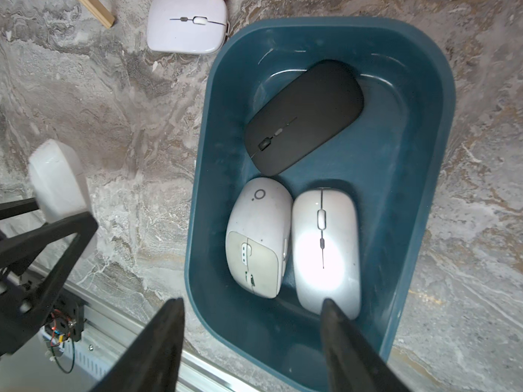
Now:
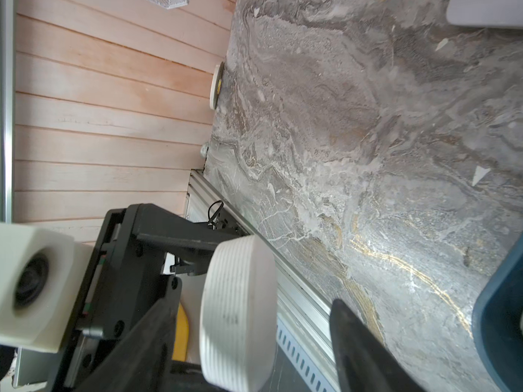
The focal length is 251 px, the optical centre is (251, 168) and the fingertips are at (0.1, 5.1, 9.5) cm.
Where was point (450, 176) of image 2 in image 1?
[183, 172]
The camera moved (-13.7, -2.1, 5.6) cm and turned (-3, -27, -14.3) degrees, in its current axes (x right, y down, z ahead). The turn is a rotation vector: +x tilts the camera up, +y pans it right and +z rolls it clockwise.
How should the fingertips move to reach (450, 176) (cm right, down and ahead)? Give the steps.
Same point in image 1: (183, 172)
Lens distortion: small
Corrected for the turn = (183, 172) rotated by (3, 27, 14.3) degrees = (305, 157)
Parallax in x = 305 − 450 = -145 px
Pixels from centre = 305 − 251 = 54 px
Depth = (focal length × move right − pixels from centre × move ahead) / parallax = (251 × (-13.7) − 54 × 5.6) / (-145) = (-3438.7 − 302.4) / (-145) = -3741.1 / (-145) = 25.8 cm
Right of the camera ≈ 20.6 cm
Down from the camera ≈ 0.7 cm
From the fingertips = (right, down, depth) − fingertips = (20.6, 0.7, 25.8) − (0.1, 5.1, 9.5) = (20.5, -4.4, 16.3) cm
Between the fingers? no
